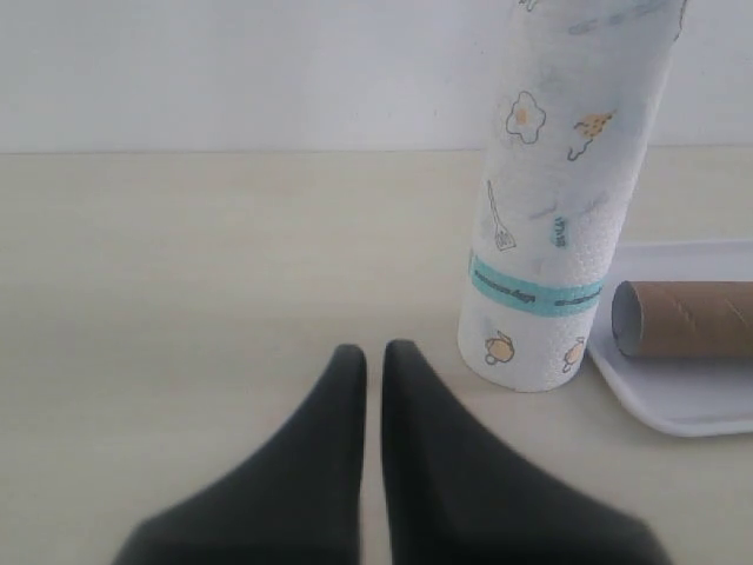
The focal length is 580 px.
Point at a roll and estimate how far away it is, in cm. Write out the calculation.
Pixel: (565, 200)
Edges: (483, 168), (630, 202)
Size in pixels = √((630 - 483)² + (202 - 168)²) = 151 px
Actual size ≈ 7.8 cm
Distance from the camera = focal length · actual size / size in pixels = 580 · 7.8 / 151 = 30.0 cm
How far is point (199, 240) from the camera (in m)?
0.50
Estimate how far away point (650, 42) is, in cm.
25.5
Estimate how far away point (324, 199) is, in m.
0.57
